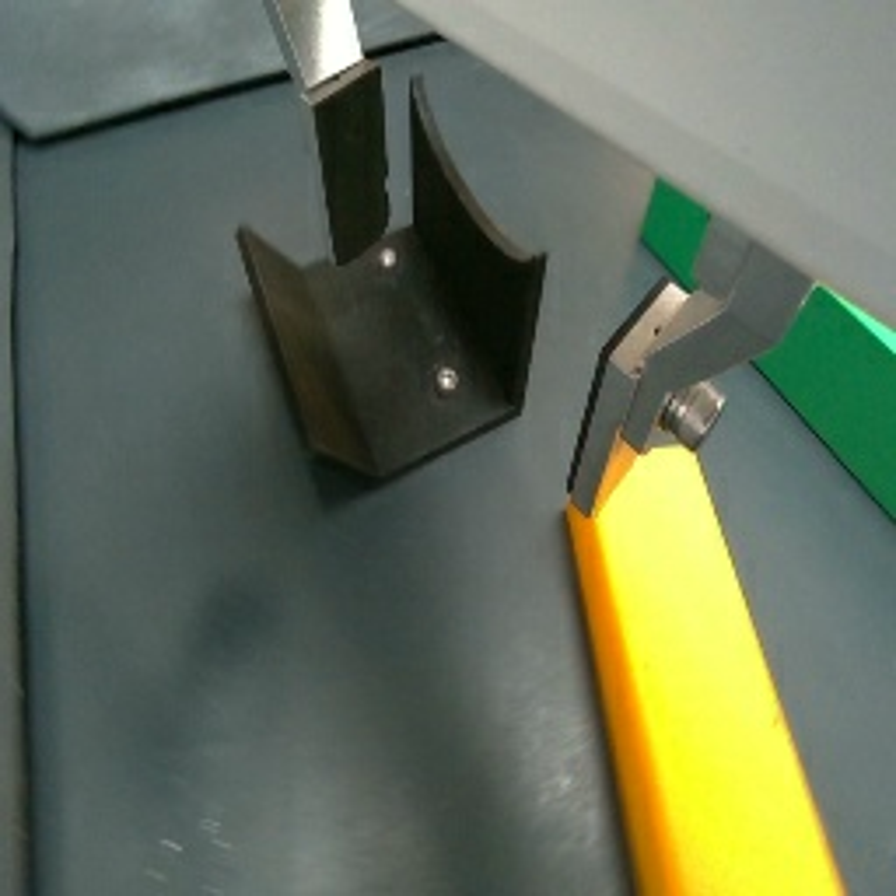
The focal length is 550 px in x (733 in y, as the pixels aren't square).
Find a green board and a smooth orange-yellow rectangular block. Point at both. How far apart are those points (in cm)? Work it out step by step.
Green board: pixel (834, 365), depth ≈ 25.0 cm
Smooth orange-yellow rectangular block: pixel (715, 799), depth ≈ 16.4 cm
Offset across the image ≈ 14.7 cm
Depth offset = 25.0 − 16.4 = 8.6 cm
Straight-line distance = √(offset across the image² + depth offset²) = √(14.7² + 8.6²) = 17.0 cm
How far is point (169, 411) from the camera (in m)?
0.270
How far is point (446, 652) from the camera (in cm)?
21.7
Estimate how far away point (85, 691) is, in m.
0.208
